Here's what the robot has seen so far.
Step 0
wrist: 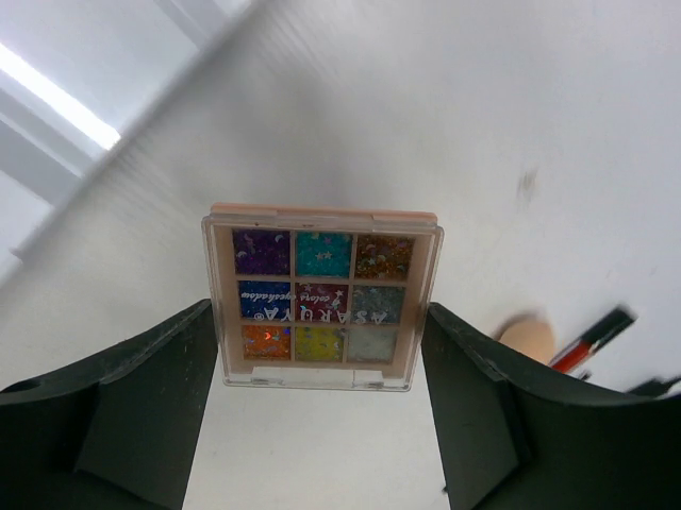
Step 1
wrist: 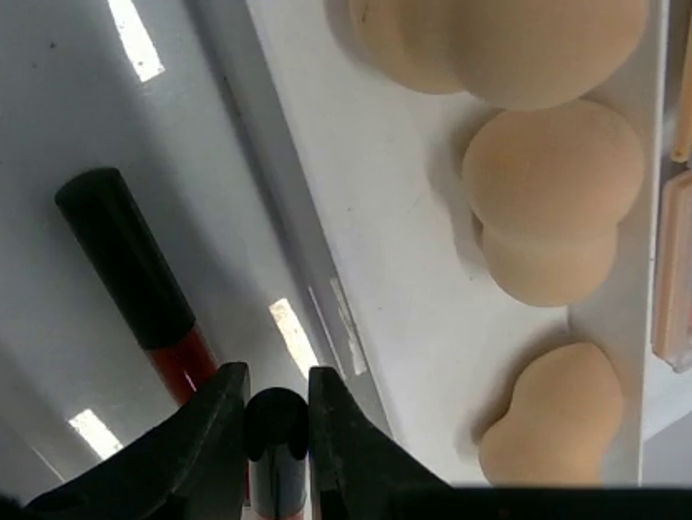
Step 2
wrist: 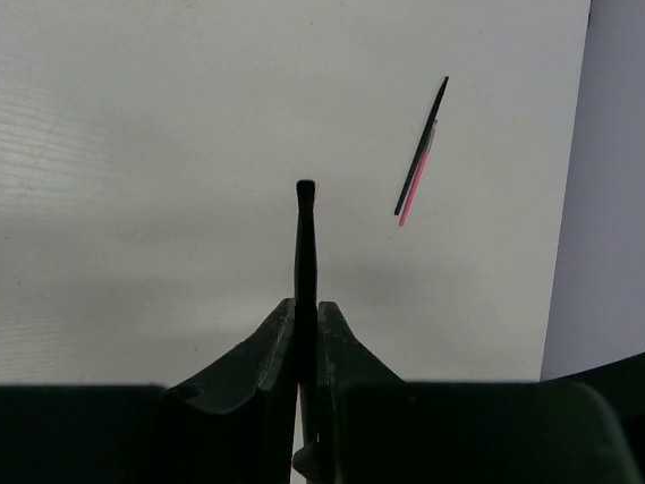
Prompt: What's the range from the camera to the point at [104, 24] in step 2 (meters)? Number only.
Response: 0.263

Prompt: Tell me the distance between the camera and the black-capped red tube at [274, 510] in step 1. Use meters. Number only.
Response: 0.146

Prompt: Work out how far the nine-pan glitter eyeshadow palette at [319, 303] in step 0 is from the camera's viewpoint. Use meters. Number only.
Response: 0.135

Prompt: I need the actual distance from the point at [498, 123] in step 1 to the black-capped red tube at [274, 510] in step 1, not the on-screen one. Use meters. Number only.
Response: 0.103

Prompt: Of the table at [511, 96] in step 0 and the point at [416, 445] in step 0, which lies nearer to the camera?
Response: table at [511, 96] in step 0

